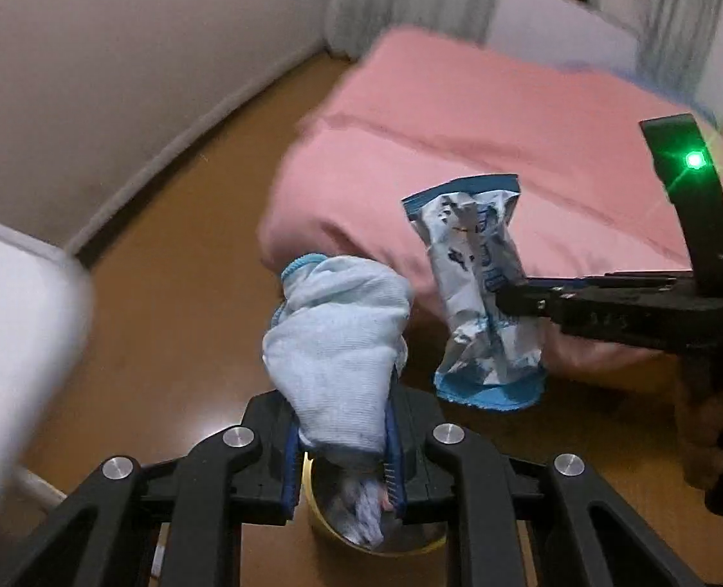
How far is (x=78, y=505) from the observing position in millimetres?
53

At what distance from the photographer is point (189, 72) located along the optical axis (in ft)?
3.519

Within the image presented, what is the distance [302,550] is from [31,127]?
99.1cm

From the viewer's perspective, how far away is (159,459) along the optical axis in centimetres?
65.5

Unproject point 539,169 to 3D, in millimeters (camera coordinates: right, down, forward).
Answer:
(456, -306, 897)

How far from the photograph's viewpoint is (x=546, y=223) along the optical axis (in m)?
0.698

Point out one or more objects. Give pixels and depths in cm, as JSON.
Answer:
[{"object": "wrapper", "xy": [477, 289], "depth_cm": 24.0}, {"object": "crumpled pale blue cloth-like wad", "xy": [339, 348], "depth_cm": 10.7}, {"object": "pink bed", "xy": [498, 155], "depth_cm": 86.7}, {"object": "gold-rimmed bin", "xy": [374, 528], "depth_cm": 64.2}, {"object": "floor", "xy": [183, 245], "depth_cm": 104.8}]

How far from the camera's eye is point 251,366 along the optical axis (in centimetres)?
85.2

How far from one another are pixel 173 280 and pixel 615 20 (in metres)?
3.206

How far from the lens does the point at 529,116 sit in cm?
114.6

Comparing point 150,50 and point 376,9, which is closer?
point 150,50

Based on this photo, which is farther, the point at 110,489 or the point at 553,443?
the point at 553,443

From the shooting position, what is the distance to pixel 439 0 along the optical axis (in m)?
2.085

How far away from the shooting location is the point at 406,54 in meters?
1.337

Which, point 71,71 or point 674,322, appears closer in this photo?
point 674,322

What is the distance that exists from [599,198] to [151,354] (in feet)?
3.855

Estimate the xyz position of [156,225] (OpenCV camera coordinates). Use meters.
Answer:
(-0.622, -0.201, 1.076)

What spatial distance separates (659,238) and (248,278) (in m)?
1.135
